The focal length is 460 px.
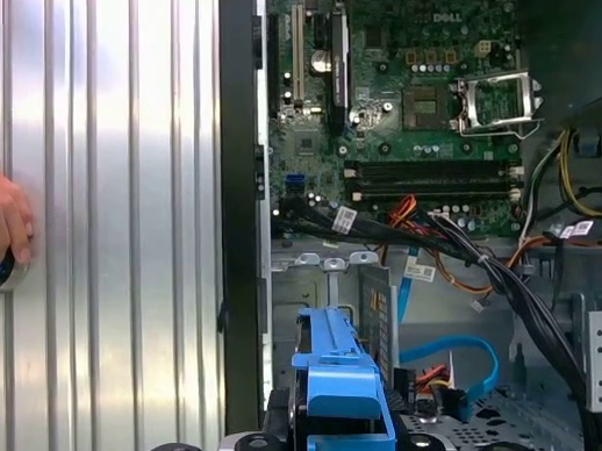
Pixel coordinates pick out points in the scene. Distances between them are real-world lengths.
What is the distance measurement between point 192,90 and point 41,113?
144 mm

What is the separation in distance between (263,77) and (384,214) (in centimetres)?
18.5

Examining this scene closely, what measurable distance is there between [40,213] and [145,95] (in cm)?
14.9

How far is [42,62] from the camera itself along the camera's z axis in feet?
1.434

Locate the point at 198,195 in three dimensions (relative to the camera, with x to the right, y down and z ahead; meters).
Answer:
(-0.098, -0.028, 0.440)

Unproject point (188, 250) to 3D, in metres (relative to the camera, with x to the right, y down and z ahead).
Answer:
(-0.105, 0.024, 0.434)

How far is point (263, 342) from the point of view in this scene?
0.263 meters

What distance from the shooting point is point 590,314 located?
0.275 m

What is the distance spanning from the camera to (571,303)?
35.4 cm

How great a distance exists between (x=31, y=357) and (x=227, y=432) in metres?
0.273

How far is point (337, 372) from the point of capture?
4.85 inches

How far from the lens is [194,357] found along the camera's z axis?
431 mm

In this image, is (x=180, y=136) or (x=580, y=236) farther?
(x=180, y=136)

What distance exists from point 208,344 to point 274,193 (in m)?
0.155

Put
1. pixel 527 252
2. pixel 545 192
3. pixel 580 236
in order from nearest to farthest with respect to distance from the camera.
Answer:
pixel 580 236
pixel 527 252
pixel 545 192

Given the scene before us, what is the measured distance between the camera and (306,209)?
14.24 inches

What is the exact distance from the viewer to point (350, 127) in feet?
1.385

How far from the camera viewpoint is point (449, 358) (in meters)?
0.432

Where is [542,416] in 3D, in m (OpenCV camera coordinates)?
(0.196, 0.155, 0.368)

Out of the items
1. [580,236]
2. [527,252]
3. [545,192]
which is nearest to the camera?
[580,236]

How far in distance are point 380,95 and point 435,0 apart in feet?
0.340

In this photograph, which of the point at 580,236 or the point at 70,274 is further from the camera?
the point at 70,274
